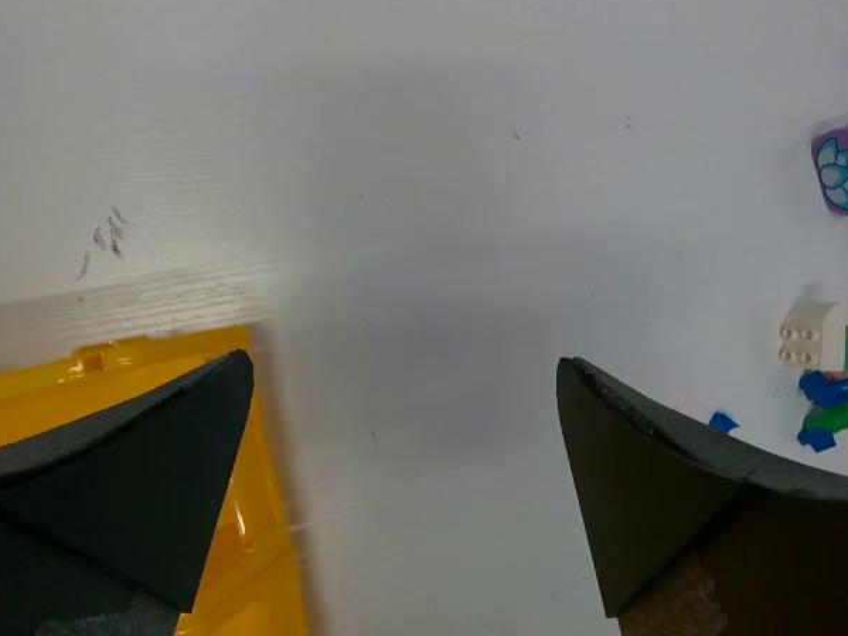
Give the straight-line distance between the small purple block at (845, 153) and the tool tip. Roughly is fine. 40 centimeters
